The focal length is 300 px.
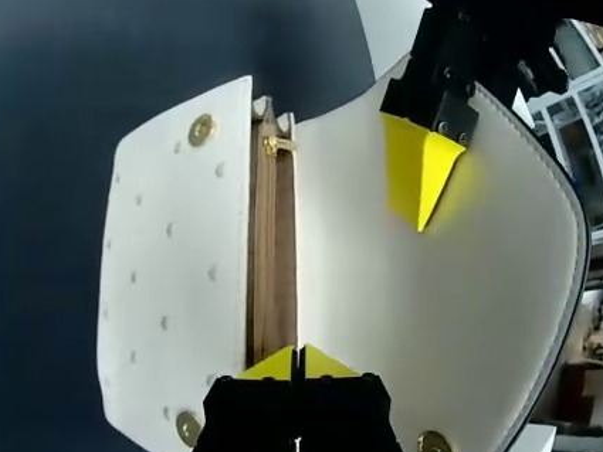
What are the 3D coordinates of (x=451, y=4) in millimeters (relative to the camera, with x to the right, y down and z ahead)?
(53, -78, 74)

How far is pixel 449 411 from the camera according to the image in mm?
80

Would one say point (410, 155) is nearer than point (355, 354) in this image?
Yes

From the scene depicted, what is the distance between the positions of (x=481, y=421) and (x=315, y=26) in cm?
48.7

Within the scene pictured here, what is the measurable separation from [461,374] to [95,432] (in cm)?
25.8

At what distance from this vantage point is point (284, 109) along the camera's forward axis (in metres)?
0.317

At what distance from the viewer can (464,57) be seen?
80 mm

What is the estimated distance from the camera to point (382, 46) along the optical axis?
400 millimetres

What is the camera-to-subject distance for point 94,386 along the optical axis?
0.168 m

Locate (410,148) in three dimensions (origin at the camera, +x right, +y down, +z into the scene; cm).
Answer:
(3.8, -2.7, 9.6)

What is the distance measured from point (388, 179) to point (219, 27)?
323 millimetres

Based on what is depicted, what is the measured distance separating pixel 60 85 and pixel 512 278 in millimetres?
356

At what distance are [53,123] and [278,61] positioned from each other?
265 mm

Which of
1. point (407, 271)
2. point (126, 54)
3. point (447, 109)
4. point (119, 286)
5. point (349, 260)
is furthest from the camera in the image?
point (126, 54)

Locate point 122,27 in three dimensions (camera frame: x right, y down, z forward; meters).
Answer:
(-0.200, -0.226, 0.239)

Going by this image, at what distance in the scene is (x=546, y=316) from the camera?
61 millimetres

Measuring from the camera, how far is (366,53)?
1.405 feet

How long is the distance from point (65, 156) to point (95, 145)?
3.0cm

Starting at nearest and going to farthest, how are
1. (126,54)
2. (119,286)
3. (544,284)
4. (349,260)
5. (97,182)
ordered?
1. (544,284)
2. (349,260)
3. (119,286)
4. (97,182)
5. (126,54)

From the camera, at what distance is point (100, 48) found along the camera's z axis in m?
0.223

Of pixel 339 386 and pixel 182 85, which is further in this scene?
pixel 182 85

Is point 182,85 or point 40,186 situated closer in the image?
point 40,186

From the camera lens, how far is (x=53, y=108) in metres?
0.191
